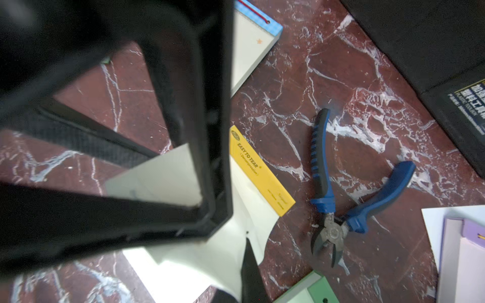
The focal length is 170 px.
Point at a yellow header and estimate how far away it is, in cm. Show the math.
Position in the image: (256, 171)
Opposite edges: (248, 177), (265, 164)
Size in the image = sqrt((265 - 248)**2 + (177 - 164)**2) = 21 px
Physical size ~ 2.0 cm
Depth = focal length * physical size / size in the image = 170 * 2.0 / 21 = 16.2 cm
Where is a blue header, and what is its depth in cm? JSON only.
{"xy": [273, 27], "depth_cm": 21.6}
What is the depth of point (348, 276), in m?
0.18
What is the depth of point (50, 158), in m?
0.17
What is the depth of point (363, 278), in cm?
17.7
